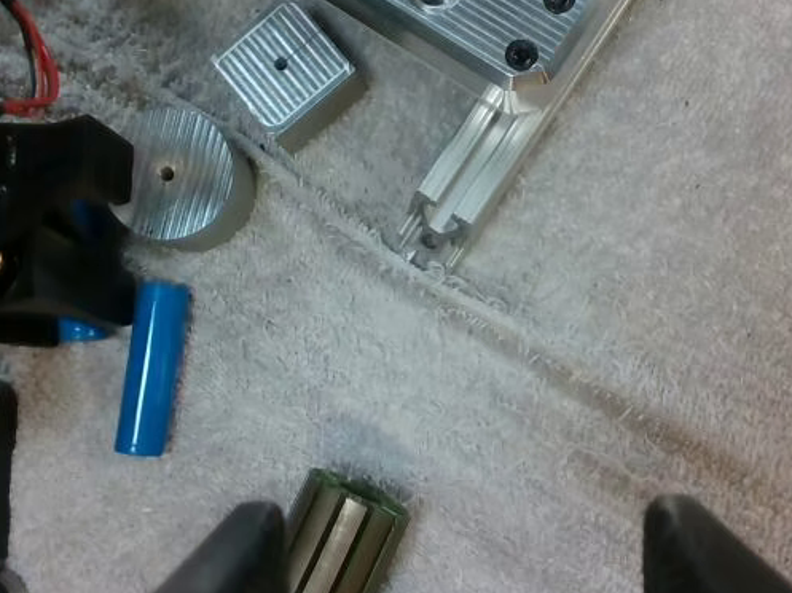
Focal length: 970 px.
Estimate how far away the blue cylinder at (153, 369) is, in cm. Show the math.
Actual size ≈ 6.3 cm
Endpoints: (140, 457), (166, 283)
Size in pixels = √((166 − 140)² + (457 − 283)²) = 176 px
Depth = focal length × actual size / size in pixels = 970 × 6.3 / 176 = 34.7 cm
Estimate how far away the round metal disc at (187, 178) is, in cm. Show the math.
Actual size ≈ 4.9 cm
Endpoints: (178, 246), (197, 112)
Size in pixels = √((197 − 178)² + (246 − 112)²) = 135 px
Depth = focal length × actual size / size in pixels = 970 × 4.9 / 135 = 35.2 cm
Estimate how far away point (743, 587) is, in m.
0.083
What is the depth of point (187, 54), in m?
0.380
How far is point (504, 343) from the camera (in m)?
0.356
